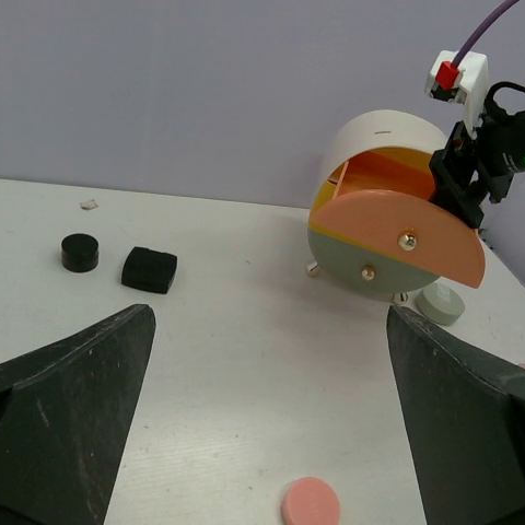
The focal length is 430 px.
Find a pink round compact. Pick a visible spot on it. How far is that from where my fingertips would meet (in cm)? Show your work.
Where the fingertips would meet: at (268, 315), depth ~ 14.9 cm
Pink round compact: at (310, 503), depth ~ 41.4 cm
Ahead = object depth - fingertip depth = 41.4 - 14.9 = 26.5 cm
Right of the fingertips ~ 3.1 cm
Down from the fingertips ~ 21.3 cm
Straight-line distance = sqrt(ahead**2 + right**2 + down**2) = sqrt(26.5**2 + 3.1**2 + 21.3**2) = 34.1 cm
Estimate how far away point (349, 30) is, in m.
0.648
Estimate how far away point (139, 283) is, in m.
0.568
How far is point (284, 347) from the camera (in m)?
0.573
